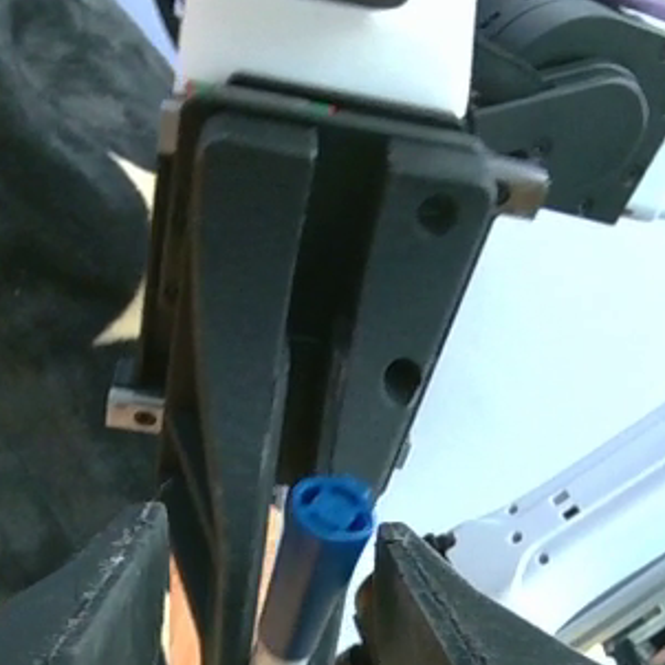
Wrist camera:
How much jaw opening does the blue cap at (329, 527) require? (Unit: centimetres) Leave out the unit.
1.1
